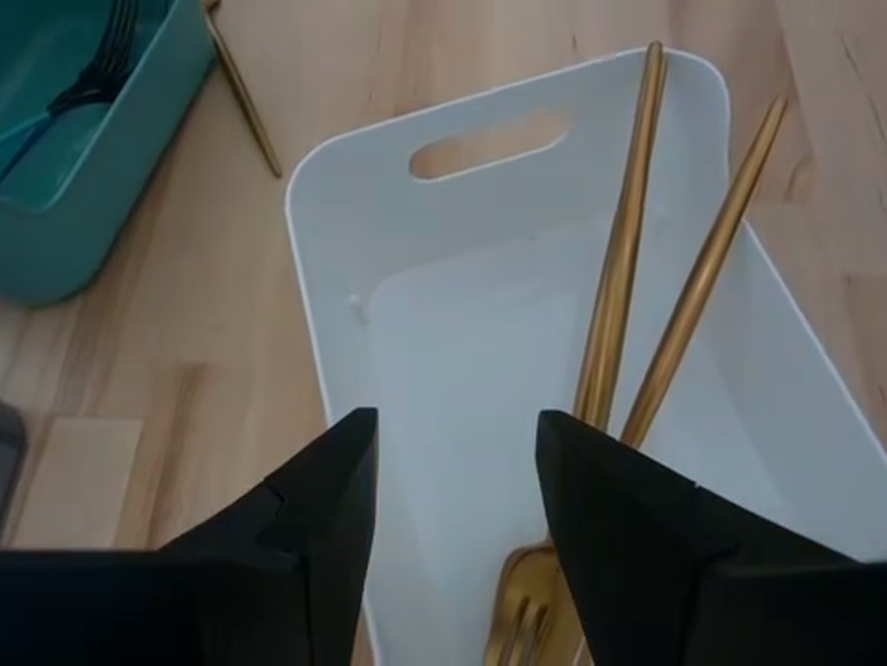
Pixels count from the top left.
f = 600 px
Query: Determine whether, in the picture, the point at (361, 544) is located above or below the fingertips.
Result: below
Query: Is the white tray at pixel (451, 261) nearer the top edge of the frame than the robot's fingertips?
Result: yes
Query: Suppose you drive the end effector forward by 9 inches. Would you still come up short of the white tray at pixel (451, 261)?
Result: no
